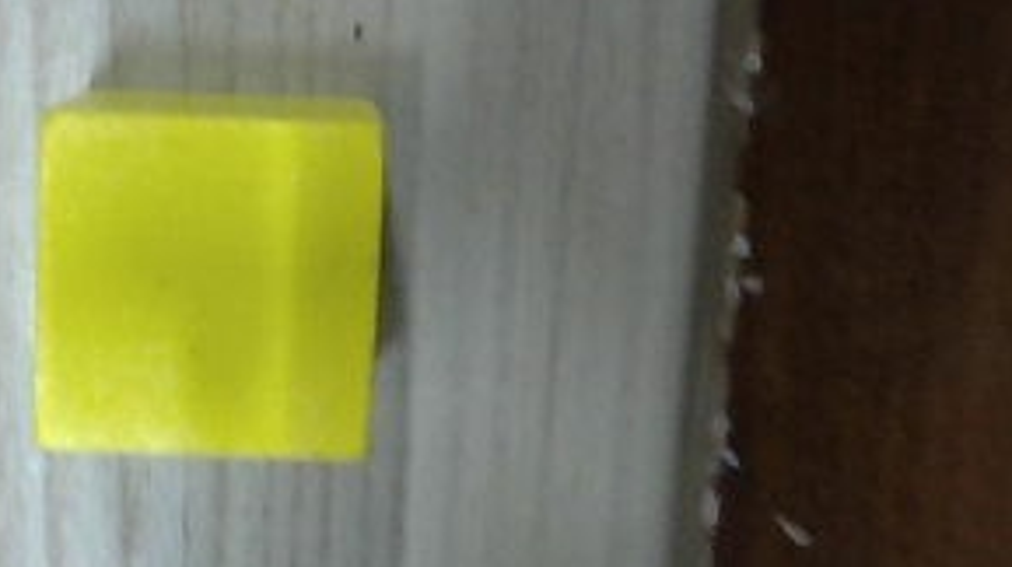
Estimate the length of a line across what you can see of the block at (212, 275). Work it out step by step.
Actual size: about 5.0 cm
Endpoints: (37, 270), (387, 281)
Size in pixels = sqrt((387 - 37)^2 + (281 - 270)^2) = 350 px
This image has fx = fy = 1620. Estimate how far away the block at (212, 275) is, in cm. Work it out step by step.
Depth = focal length * actual size / size in pixels = 1620 * 5.0 / 350 = 23.1 cm
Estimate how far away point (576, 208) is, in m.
0.283
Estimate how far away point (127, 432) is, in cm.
23.4
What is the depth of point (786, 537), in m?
0.203
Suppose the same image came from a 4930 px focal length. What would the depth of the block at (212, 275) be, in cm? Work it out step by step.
Depth = focal length * actual size / size in pixels = 4930 * 5.0 / 350 = 70.4 cm
